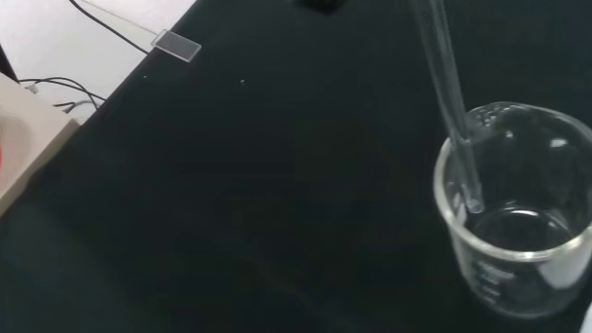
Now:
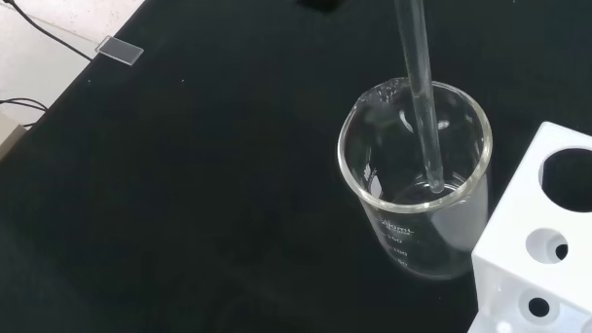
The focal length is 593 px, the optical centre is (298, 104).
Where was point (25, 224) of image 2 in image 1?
[80, 225]
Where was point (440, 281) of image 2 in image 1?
[528, 320]
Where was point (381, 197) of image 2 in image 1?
[466, 225]
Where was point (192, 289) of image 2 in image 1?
[255, 308]
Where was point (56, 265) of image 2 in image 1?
[112, 271]
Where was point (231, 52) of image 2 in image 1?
[294, 53]
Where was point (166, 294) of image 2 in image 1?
[227, 311]
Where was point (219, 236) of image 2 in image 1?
[283, 251]
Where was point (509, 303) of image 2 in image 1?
out of view
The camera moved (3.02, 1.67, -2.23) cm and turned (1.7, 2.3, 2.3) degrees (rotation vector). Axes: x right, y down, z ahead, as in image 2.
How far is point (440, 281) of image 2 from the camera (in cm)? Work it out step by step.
Same point in image 1: (528, 320)
Lens distortion: small
Without the rotation = (528, 320) rotated by (-1.7, -2.3, -2.3) degrees = (512, 328)
Parallax in x = 512 − 440 = 72 px
Pixels from centre = 512 − 298 = 214 px
Depth = (focal length × move right − pixels from centre × move ahead) ÷ parallax = (593 × 3.02 − 214 × (-2.23)) ÷ 72 = (1790.86 − (-477.22)) ÷ 72 = 2268.08 ÷ 72 = 31.5 cm
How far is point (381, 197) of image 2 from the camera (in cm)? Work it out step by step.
Same point in image 1: (466, 225)
Lens distortion: small
Without the rotation = (466, 225) rotated by (-1.7, -2.3, -2.3) degrees = (447, 236)
Parallax in x = 447 − 381 = 66 px
Pixels from centre = 447 − 298 = 149 px
Depth = (focal length × move right − pixels from centre × move ahead) ÷ parallax = (593 × 3.02 − 149 × (-2.23)) ÷ 66 = (1790.86 − (-332.27)) ÷ 66 = 2123.13 ÷ 66 = 32.2 cm
